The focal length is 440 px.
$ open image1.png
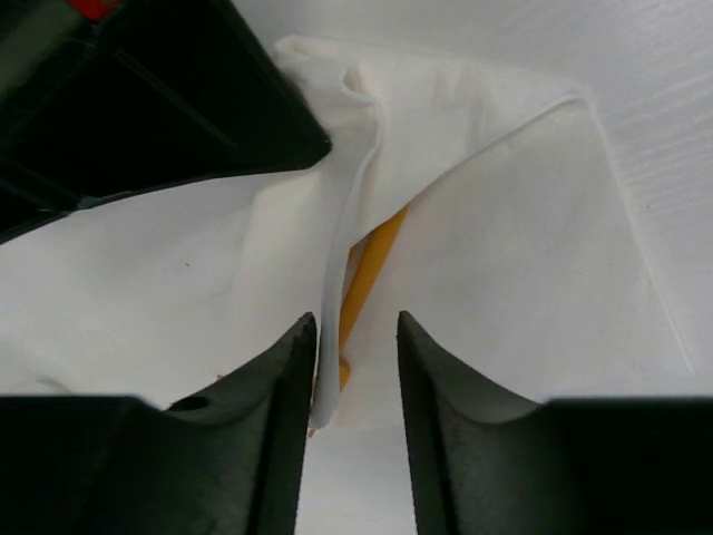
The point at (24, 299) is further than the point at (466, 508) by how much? 0.226 m.
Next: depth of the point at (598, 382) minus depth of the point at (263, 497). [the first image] 0.105 m.
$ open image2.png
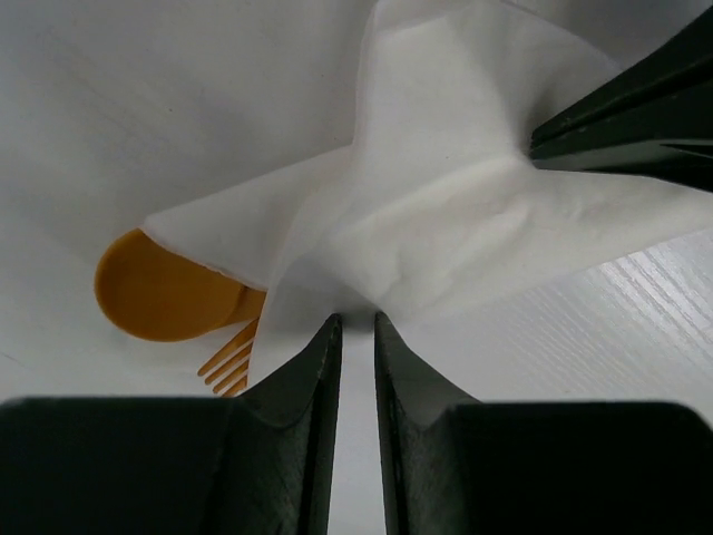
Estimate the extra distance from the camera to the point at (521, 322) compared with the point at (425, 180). 0.026 m.
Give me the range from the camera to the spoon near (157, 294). 0.156 m.
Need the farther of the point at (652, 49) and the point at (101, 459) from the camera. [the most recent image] The point at (652, 49).
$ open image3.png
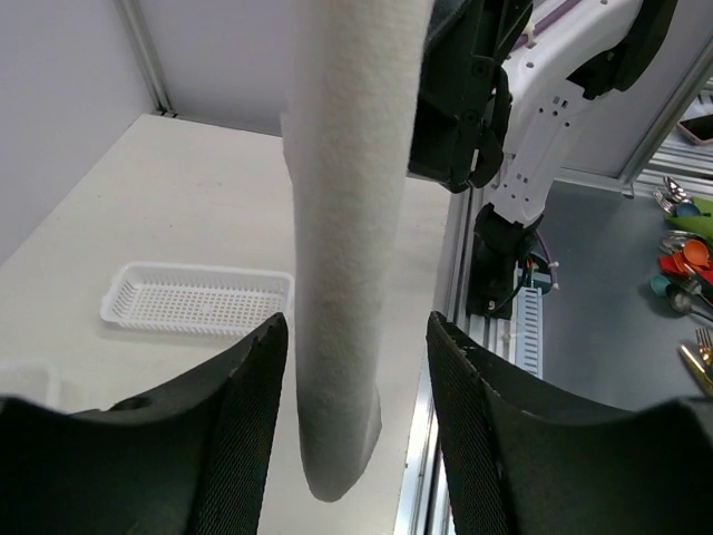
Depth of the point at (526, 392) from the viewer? 0.082 m.
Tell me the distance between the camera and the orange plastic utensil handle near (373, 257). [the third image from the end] 0.173 m.
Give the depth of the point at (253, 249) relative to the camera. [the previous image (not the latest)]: 0.149 m.
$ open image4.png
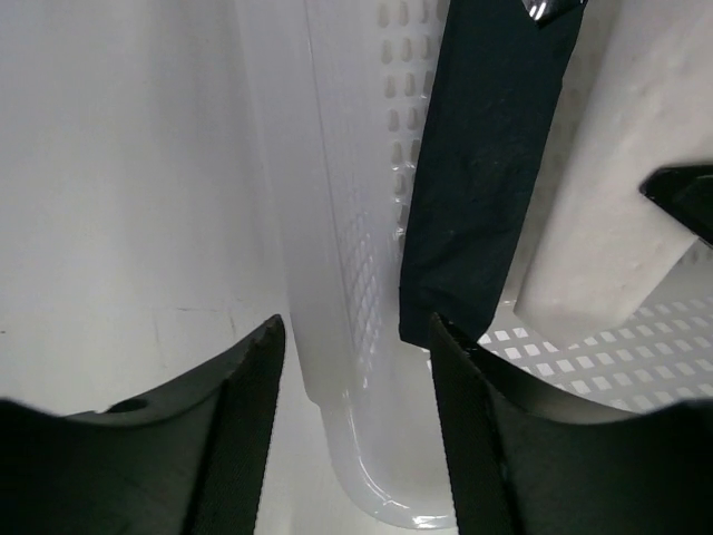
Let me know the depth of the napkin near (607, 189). 0.199 m.
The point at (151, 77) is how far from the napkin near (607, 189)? 0.219 m.
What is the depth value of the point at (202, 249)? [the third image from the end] 0.148 m.
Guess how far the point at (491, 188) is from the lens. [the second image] 0.142 m.
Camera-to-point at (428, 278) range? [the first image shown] 0.173 m.
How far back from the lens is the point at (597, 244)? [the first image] 0.146 m.
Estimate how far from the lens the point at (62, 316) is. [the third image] 0.658 m.
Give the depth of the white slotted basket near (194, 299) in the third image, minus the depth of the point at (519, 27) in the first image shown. 0.556 m.
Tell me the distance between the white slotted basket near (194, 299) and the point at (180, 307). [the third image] 0.023 m.
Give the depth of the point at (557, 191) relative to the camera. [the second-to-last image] 0.851 m.
